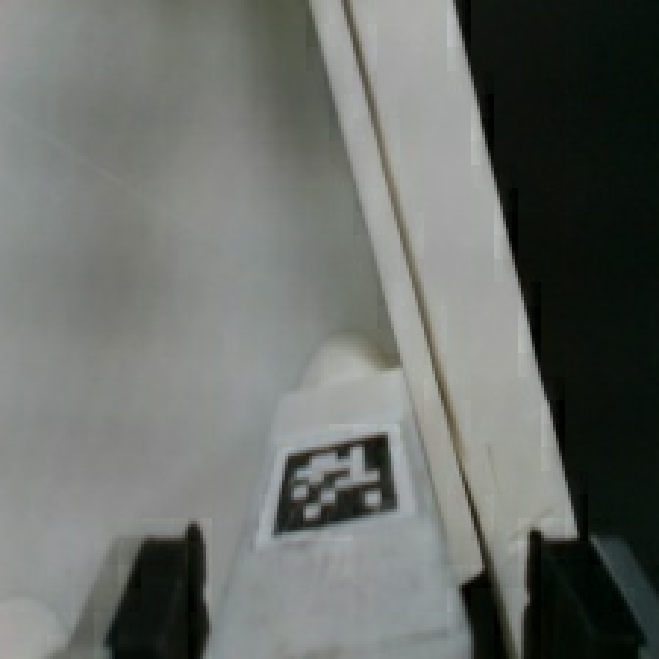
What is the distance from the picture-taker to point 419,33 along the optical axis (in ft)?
0.334

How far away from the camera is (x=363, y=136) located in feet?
0.344

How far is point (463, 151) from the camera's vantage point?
0.342 ft

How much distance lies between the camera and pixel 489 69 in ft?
0.419

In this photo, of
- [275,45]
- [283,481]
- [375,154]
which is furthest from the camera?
[275,45]

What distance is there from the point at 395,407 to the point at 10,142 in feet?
0.384

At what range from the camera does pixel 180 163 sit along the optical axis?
0.433ft

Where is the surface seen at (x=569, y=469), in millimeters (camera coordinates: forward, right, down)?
(141, 71, 25)

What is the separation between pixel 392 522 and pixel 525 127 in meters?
0.087

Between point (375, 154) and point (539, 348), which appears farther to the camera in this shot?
point (539, 348)

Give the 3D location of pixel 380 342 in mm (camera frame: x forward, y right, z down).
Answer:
(137, 14, 3)

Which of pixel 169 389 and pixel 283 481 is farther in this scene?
pixel 169 389

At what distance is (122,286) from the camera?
0.449 feet

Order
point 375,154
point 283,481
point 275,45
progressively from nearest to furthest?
point 283,481 → point 375,154 → point 275,45

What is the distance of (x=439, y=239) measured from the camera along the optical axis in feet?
0.351

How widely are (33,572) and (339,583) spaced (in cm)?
13.2

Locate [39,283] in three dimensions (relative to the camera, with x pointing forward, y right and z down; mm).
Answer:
(137, -87, -7)

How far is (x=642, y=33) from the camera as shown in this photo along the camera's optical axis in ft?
0.414

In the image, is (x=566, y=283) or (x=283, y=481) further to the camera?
(x=566, y=283)

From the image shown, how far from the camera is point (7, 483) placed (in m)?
0.145

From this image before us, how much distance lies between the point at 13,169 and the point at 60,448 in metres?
0.048
